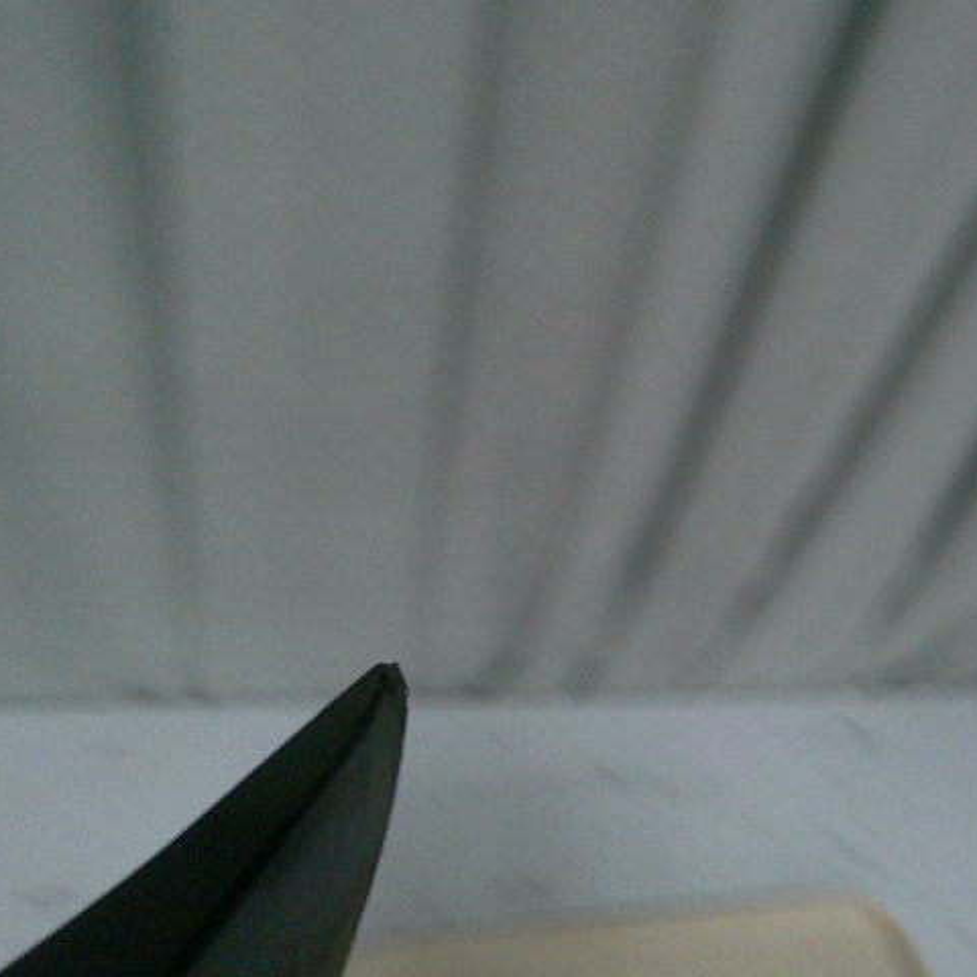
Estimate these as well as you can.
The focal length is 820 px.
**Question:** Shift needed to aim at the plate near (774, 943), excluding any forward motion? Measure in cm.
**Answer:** 7.4 centimeters right and 32.5 centimeters down

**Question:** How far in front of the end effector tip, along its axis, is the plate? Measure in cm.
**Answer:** 16.1 centimeters

